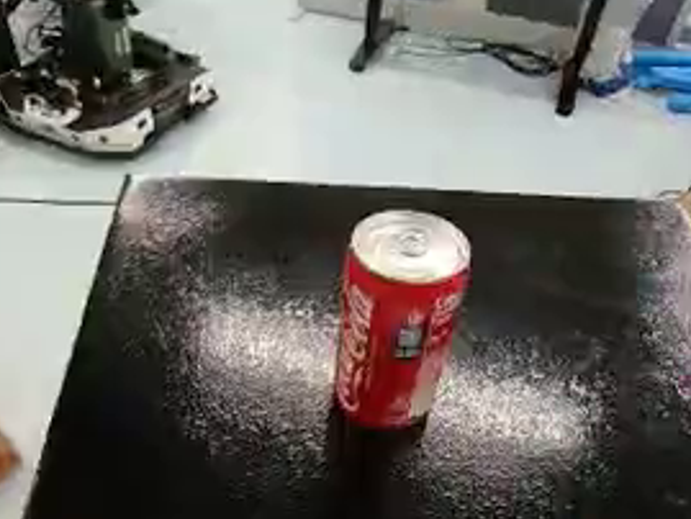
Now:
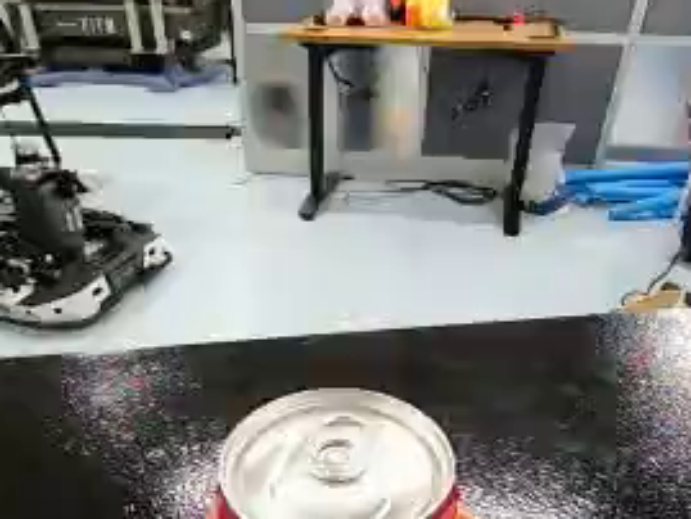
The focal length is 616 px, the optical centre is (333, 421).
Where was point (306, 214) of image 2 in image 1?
[357, 65]
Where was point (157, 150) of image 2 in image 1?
out of view
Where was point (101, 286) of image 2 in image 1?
[146, 119]
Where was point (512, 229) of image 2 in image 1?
[565, 109]
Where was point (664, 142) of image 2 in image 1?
out of view
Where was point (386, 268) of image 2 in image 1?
[430, 134]
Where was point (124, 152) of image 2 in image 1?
out of view
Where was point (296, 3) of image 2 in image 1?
out of view
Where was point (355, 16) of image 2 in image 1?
out of view
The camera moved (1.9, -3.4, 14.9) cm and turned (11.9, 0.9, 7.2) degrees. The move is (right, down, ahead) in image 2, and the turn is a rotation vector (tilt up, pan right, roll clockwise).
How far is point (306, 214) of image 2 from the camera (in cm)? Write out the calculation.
Match in image 1: (357, 65)
Lens distortion: small
With the camera's turn undone = (357, 65) rotated by (-11.9, -0.9, -7.2) degrees = (312, 219)
Shift in x = 312 - 306 = 6 px, too small to triangulate
Depth ≈ 264.2 cm
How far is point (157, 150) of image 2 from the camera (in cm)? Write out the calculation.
Match in image 1: out of view, so can't triangulate
Depth ≈ 343.3 cm
